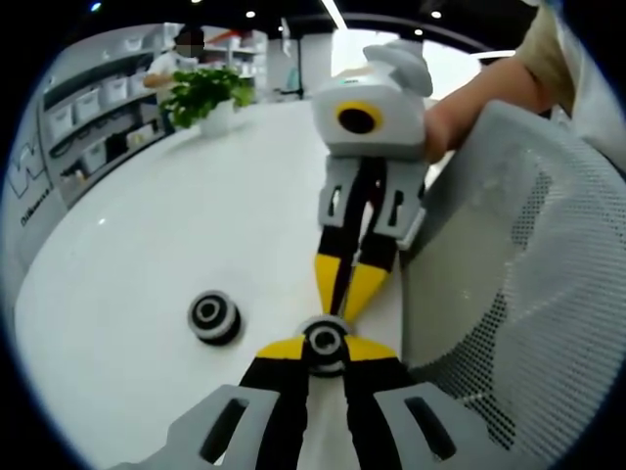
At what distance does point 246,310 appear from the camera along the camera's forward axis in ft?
0.516

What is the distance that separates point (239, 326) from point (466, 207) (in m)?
0.231

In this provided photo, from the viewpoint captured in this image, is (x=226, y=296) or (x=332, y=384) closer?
(x=332, y=384)

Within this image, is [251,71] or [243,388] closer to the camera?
[243,388]

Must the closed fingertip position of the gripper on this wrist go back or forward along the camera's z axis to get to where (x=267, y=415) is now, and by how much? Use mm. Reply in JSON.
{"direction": "back", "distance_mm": 69}

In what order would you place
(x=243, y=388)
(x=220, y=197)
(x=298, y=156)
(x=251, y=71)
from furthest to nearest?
(x=251, y=71), (x=298, y=156), (x=220, y=197), (x=243, y=388)

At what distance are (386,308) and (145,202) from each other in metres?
0.451

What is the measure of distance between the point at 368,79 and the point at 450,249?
0.173 m

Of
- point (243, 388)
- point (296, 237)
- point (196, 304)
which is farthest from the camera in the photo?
point (296, 237)

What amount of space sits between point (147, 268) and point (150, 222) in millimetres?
113

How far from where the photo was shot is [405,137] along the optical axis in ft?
0.363

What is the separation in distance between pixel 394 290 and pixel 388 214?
7.4 centimetres

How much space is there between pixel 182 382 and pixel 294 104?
5.167 feet

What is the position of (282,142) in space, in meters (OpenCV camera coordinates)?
(-0.098, -0.251, 0.483)

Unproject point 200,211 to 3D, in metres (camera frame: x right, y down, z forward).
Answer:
(-0.175, -0.042, 0.263)

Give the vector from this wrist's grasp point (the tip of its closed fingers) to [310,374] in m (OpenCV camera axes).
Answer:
(-0.010, 0.031, 0.004)

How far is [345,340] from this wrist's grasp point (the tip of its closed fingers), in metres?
0.016

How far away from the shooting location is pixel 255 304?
16.3cm

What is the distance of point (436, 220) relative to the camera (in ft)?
0.662

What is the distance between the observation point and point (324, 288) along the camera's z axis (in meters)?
0.146

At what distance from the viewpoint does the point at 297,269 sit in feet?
0.623

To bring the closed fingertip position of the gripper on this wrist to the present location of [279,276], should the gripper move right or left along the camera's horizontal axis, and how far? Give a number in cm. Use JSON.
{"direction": "left", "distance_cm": 4.1}

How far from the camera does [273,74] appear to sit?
3466 mm

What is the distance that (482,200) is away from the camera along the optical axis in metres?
0.151

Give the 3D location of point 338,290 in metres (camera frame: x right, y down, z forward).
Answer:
(0.013, 0.035, 0.145)

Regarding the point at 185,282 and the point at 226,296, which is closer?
the point at 226,296

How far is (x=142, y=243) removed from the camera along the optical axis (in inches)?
8.50
